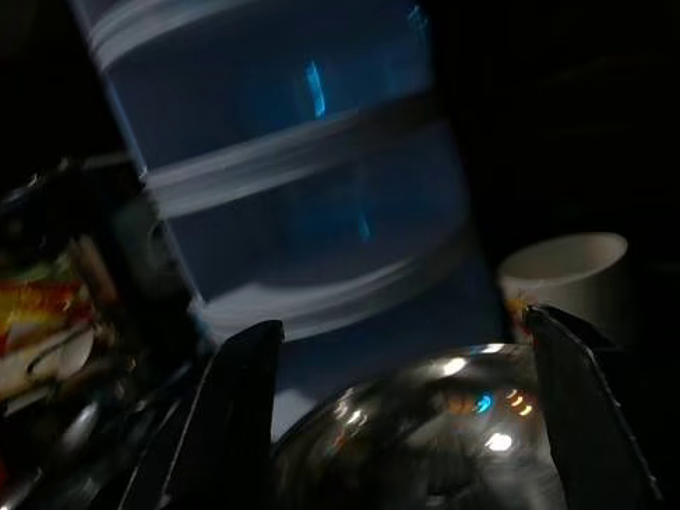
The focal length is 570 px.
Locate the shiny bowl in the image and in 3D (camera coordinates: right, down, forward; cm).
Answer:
(429,477), at (5.0, 12.4, 31.6)

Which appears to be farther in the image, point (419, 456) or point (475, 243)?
point (475, 243)

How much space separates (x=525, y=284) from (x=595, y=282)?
0.05 metres

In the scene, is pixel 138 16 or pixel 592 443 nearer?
pixel 592 443

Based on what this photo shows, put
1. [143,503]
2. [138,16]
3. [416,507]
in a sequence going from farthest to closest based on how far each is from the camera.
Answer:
[138,16], [416,507], [143,503]

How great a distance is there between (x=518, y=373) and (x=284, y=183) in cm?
22.3

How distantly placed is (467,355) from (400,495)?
97mm

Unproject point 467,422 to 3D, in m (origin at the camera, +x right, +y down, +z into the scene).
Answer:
(0.077, 0.101, 0.339)

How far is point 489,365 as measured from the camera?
13.77 inches

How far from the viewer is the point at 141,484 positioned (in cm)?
6.6

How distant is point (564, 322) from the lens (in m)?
0.09

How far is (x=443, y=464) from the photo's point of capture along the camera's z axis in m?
0.32

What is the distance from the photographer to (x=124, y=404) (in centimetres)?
72.2

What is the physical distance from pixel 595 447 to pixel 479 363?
0.938ft

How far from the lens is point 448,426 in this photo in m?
0.34

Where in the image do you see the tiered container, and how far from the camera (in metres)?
(291, 158), 0.434 metres

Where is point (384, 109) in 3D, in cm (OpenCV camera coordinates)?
(3.7, -11.9, 46.1)

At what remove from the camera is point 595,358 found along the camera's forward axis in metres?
0.08

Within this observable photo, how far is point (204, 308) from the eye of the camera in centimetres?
51.4
